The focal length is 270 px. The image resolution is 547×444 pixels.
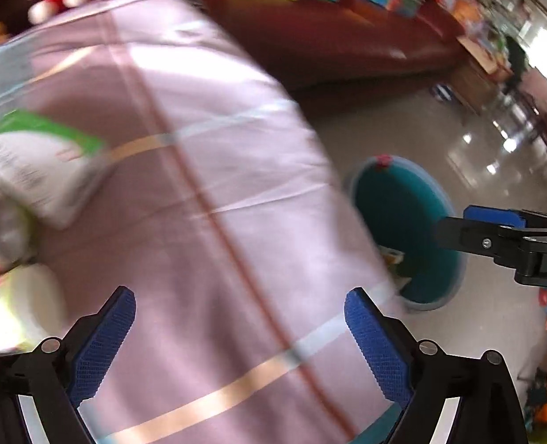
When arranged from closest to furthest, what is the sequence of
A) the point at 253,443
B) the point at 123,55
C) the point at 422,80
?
the point at 253,443 → the point at 123,55 → the point at 422,80

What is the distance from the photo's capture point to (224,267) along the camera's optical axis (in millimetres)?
187

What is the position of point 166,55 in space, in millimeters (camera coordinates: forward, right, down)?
(258, -119, -196)

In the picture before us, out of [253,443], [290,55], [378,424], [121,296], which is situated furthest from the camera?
[290,55]

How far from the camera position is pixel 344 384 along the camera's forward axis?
171 mm

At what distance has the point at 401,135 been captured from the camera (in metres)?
1.177

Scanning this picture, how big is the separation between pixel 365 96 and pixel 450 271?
30.73 inches

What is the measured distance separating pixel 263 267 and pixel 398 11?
156.1cm

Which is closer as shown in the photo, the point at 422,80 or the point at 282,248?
the point at 282,248

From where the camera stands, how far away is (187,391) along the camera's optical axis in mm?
144

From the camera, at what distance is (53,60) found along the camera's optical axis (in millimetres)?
235

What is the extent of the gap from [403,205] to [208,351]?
1.371ft

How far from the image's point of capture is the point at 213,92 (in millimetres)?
260

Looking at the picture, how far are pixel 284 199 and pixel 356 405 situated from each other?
0.573 ft

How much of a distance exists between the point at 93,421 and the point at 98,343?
0.393 ft

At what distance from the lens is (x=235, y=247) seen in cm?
19.5

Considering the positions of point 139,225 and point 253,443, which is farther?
point 139,225

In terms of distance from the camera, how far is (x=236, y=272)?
0.188 m

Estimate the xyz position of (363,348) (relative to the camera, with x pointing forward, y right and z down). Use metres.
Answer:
(0.096, 0.037, 0.050)

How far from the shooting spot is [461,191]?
3.817ft

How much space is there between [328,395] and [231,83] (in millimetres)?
305

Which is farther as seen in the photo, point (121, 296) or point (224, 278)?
point (224, 278)

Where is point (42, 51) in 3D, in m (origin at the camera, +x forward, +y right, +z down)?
(0.240, -0.346, -0.269)
